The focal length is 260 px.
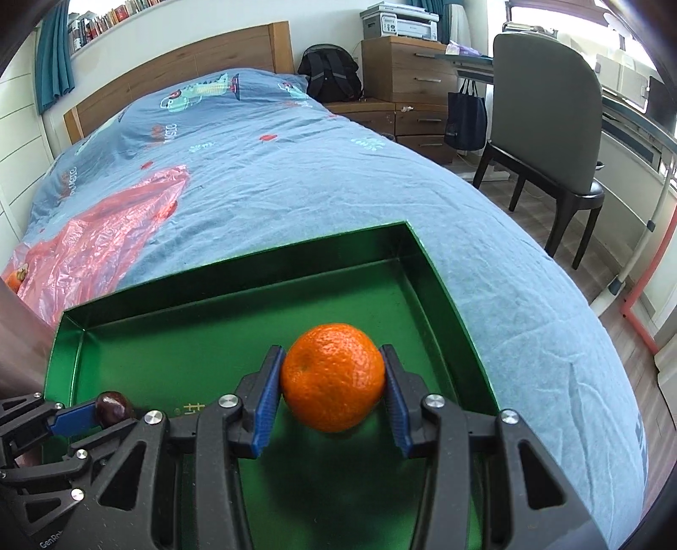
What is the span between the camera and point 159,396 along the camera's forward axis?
0.131 m

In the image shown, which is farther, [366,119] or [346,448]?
[366,119]

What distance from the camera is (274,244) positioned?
21.3cm

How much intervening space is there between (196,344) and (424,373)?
0.144m

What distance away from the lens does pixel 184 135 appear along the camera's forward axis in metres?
0.709

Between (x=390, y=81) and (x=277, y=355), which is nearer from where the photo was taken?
(x=277, y=355)

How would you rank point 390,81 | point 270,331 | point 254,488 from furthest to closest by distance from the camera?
point 390,81, point 270,331, point 254,488

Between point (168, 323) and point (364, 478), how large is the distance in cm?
16.9

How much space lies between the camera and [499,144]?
2.147ft

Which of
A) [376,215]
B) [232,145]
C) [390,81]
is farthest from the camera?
[390,81]

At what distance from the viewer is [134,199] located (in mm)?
349

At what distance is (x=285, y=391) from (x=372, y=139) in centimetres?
47.1

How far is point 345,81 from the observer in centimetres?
112.8

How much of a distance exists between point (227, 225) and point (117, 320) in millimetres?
142

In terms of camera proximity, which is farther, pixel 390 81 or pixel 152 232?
pixel 390 81

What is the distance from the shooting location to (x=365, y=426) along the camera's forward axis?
0.116 meters

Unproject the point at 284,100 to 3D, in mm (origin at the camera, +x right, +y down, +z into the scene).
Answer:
(-195, -784, 896)

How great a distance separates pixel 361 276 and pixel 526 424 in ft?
0.430

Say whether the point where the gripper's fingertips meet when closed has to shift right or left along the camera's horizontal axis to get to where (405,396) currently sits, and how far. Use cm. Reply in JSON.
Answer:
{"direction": "right", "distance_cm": 2.4}

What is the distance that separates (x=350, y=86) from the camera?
1161mm

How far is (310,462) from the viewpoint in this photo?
0.106m

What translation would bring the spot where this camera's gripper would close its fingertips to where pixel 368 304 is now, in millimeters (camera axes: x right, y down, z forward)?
(22, -24, 28)

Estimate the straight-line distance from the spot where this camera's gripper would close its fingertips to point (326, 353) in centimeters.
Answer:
3.5

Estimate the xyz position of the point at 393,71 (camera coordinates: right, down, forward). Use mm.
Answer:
(334, -1131, 1010)

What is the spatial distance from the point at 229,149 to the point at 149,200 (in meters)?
0.216

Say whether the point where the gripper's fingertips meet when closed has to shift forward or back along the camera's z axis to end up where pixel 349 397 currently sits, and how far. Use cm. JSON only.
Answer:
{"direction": "back", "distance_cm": 4.1}

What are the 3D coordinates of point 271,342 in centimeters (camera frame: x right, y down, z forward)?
(-3.6, 3.5, 15.2)
